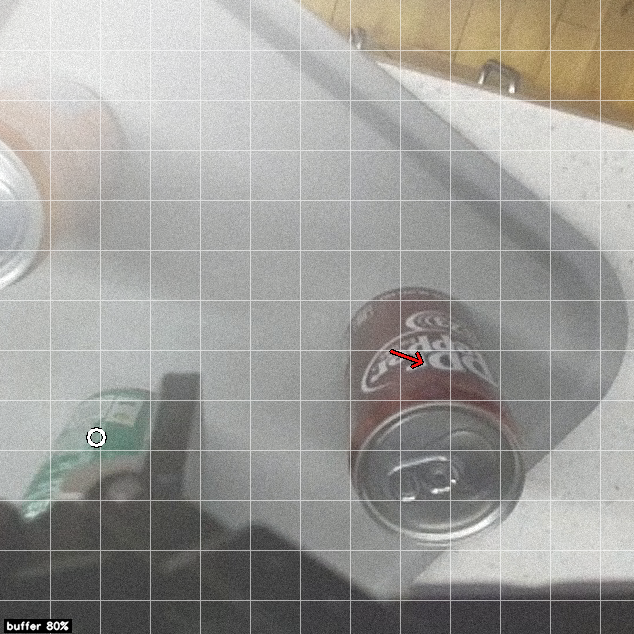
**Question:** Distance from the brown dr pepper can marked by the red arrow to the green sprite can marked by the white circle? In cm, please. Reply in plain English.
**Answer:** Taking depth into account, the green sprite can marked by the white circle and the brown dr pepper can marked by the red arrow are 13.5 cm apart.

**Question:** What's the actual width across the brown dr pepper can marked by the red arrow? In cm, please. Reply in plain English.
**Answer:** The real-world width of the brown dr pepper can marked by the red arrow is close to 5.2 cm.

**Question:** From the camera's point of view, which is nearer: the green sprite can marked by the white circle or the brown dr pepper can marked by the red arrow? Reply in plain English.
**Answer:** Of the green sprite can marked by the white circle and the brown dr pepper can marked by the red arrow, the lower depth value goes to the brown dr pepper can.

